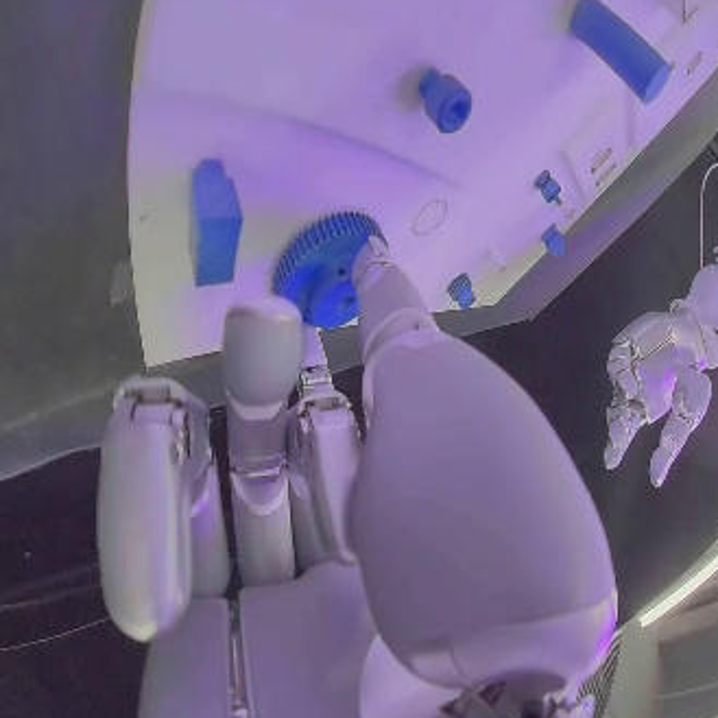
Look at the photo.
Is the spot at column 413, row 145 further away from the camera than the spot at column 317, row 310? Nope
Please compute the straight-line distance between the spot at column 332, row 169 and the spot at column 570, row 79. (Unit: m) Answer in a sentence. The spot at column 332, row 169 and the spot at column 570, row 79 sit about 0.128 metres from each other.
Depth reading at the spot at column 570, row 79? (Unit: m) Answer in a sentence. The distance between the camera and the spot at column 570, row 79 comes out to 0.099 metres.
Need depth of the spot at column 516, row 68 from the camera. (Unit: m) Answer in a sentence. The estimated depth of the spot at column 516, row 68 from the camera is 0.085 metres.
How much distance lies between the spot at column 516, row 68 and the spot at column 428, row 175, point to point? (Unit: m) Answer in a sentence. distance from the spot at column 516, row 68 to the spot at column 428, row 175 is roughly 0.056 metres
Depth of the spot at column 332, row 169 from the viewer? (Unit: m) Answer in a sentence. The spot at column 332, row 169 has a depth from the camera of 0.104 metres.
